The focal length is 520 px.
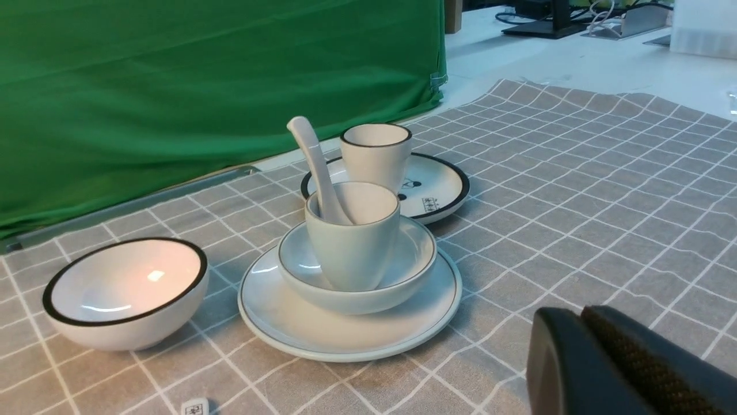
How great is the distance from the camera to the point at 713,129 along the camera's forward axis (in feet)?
2.510

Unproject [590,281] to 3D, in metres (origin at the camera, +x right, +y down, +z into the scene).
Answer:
(0.191, 0.058, 0.452)

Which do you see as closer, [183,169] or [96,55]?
[96,55]

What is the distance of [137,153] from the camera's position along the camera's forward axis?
0.603 m

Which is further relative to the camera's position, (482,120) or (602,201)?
(482,120)

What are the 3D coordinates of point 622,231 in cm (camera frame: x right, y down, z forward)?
(25.2, 1.7, 52.3)

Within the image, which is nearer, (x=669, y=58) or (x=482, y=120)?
(x=482, y=120)

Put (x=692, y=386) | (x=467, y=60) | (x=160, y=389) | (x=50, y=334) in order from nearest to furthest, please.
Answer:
(x=692, y=386) < (x=160, y=389) < (x=50, y=334) < (x=467, y=60)

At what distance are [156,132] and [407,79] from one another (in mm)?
417

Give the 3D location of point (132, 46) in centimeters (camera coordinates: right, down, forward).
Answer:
(-25.8, -18.2, 57.0)

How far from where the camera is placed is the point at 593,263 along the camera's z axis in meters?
0.475

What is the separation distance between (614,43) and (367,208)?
119.1 cm

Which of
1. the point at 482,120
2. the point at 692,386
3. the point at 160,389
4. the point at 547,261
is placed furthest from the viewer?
the point at 482,120

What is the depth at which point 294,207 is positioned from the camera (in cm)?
58.6

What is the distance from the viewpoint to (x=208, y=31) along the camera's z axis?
0.618 meters

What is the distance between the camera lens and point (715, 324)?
15.64 inches

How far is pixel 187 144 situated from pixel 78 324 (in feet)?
1.134

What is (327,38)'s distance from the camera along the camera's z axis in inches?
28.72

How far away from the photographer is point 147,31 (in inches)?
22.61

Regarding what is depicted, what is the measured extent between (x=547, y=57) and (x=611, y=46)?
217 mm

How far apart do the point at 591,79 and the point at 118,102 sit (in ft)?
2.841

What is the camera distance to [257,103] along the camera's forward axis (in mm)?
690
